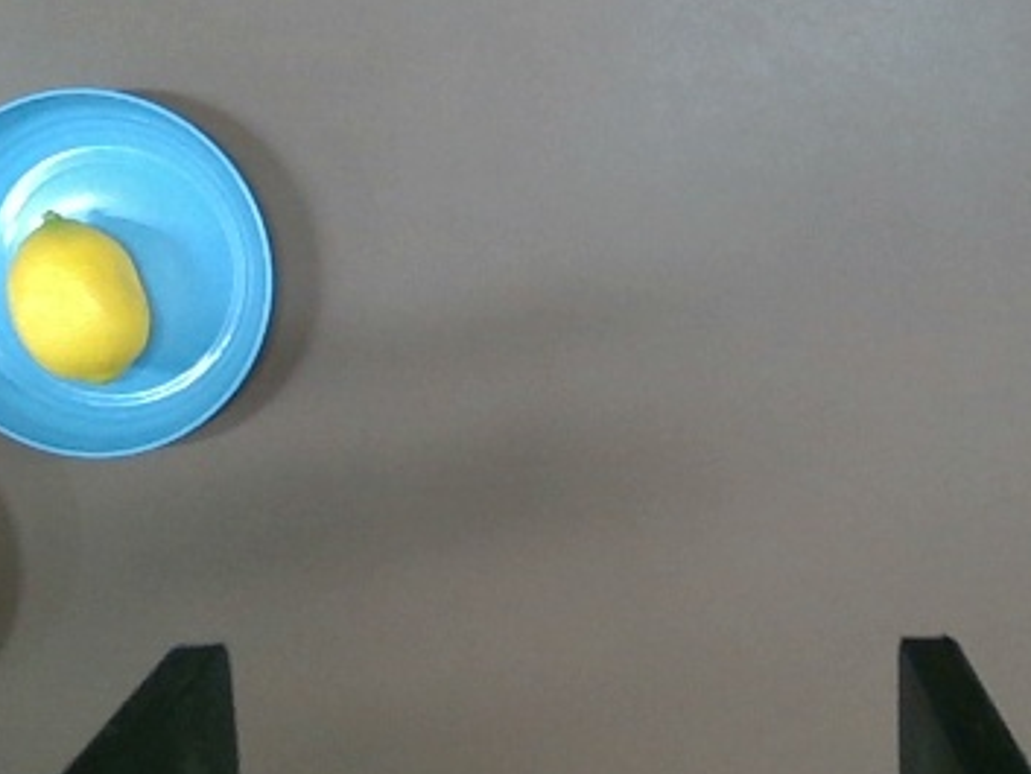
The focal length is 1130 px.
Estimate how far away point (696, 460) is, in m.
0.63
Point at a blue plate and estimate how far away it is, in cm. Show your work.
Position in the image: (106, 159)
Edge pixels: (89, 92), (89, 457)
Span in the image = 457 - 92 = 365 px
Real span ~ 19.7 cm
Distance = focal length * real span / span in the image = 1130 * 19.7 / 365 = 61.0 cm
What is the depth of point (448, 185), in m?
0.62
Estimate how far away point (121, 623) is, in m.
0.64
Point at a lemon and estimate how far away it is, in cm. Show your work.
Position in the image: (74, 290)
Edge pixels: (21, 245), (132, 357)
Span in the image = sqrt((132 - 21)**2 + (357 - 245)**2) = 158 px
Real span ~ 7.8 cm
Distance = focal length * real span / span in the image = 1130 * 7.8 / 158 = 55.8 cm
